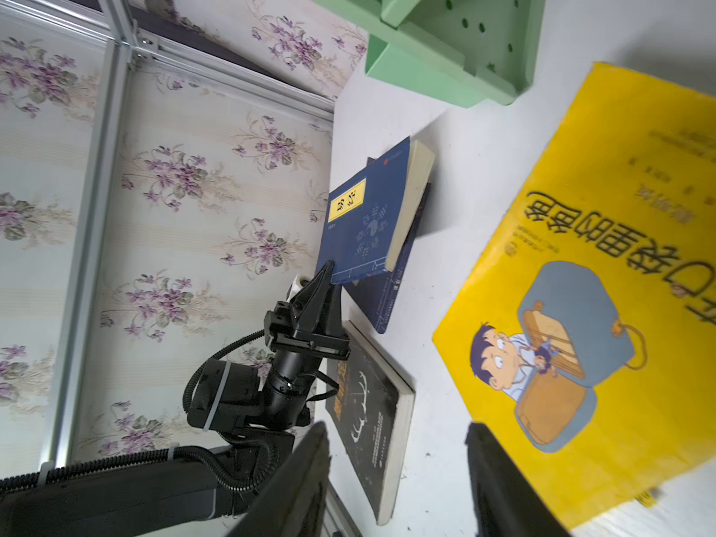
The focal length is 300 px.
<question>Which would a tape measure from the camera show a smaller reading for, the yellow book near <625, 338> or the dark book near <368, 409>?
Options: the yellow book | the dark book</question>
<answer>the yellow book</answer>
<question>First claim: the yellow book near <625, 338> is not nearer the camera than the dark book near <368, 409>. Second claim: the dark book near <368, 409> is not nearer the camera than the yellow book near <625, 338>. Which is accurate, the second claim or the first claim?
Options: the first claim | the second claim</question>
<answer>the second claim</answer>
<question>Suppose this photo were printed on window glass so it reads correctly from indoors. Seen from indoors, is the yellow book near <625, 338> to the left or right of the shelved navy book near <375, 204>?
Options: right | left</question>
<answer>right</answer>
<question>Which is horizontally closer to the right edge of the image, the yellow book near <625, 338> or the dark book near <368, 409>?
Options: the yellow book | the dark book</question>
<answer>the yellow book</answer>
